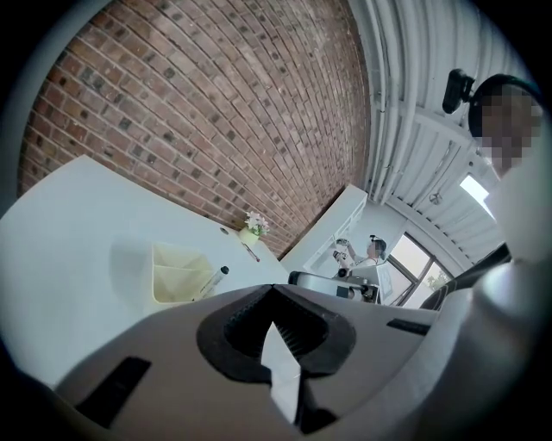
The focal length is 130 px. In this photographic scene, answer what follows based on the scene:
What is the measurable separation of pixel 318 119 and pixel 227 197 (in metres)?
0.783

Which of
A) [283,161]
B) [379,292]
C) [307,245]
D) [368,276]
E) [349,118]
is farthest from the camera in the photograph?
[307,245]

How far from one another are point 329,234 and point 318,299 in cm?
144.2

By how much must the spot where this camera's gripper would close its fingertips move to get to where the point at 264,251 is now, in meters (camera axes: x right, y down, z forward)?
(-0.085, 0.178, 0.805)

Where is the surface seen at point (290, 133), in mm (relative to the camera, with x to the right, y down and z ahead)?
(89, -504, 679)

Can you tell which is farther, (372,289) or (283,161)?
(283,161)

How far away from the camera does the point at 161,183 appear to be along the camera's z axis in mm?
437

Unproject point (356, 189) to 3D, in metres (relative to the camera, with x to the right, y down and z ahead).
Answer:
(1.000, -0.378, 1.425)

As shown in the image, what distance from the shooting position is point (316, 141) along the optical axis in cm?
83.2

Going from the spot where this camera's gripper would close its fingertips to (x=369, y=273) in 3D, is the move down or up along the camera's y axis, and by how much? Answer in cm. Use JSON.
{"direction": "down", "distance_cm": 3.6}

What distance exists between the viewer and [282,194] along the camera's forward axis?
958 mm

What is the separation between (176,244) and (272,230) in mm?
865

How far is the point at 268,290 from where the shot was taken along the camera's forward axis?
99mm

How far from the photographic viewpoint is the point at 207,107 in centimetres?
37.9

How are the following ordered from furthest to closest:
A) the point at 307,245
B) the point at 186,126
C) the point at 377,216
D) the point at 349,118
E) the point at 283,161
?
1. the point at 377,216
2. the point at 307,245
3. the point at 349,118
4. the point at 283,161
5. the point at 186,126

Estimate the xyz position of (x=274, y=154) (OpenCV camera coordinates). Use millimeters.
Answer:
(-2, -380, 710)

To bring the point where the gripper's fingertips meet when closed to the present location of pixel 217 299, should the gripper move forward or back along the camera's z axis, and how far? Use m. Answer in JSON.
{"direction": "back", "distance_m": 0.033}

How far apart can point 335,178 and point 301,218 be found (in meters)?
0.586

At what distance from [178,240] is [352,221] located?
6.061 feet

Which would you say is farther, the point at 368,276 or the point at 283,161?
the point at 283,161

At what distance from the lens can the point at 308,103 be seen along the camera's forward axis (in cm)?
60.8

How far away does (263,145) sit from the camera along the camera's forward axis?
2.084 feet

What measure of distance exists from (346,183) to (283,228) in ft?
3.523

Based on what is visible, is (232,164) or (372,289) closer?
(372,289)

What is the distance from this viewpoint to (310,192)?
1173mm

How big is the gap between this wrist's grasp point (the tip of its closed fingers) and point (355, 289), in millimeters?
133

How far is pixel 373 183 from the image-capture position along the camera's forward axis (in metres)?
1.935
